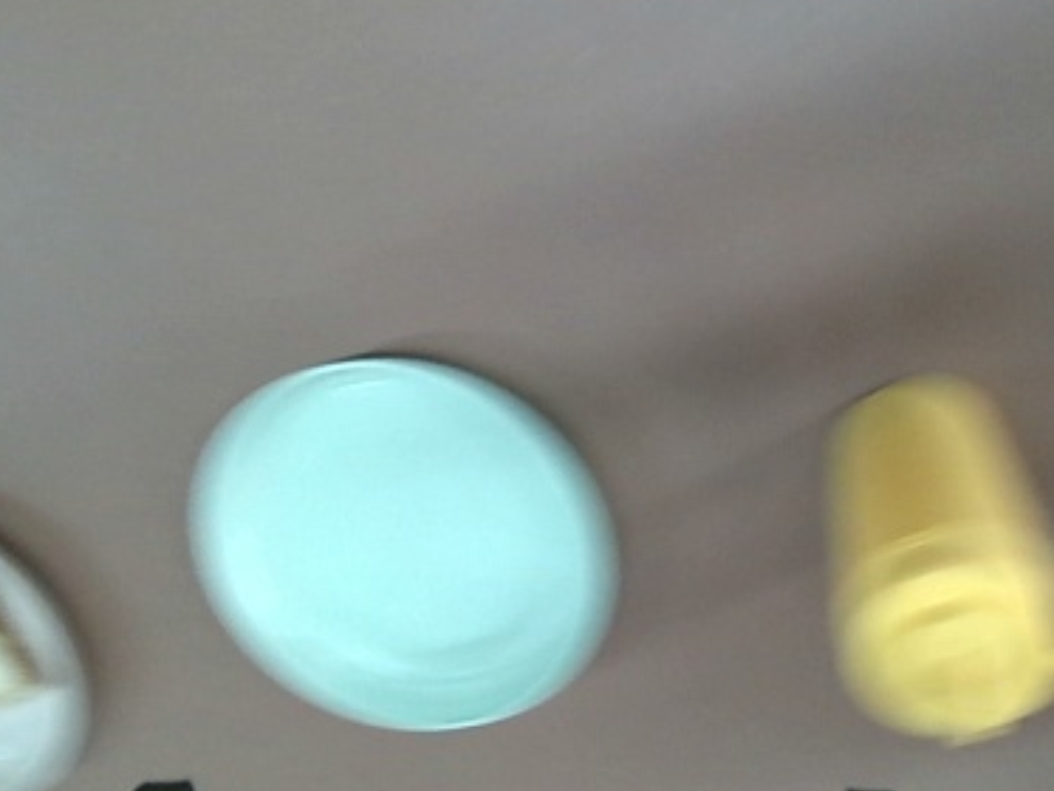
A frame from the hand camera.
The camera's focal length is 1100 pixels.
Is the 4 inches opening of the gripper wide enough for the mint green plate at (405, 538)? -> No.
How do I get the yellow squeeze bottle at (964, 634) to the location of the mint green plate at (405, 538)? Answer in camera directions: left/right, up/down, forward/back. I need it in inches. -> 8.1 left, 0.2 up and 8.4 forward
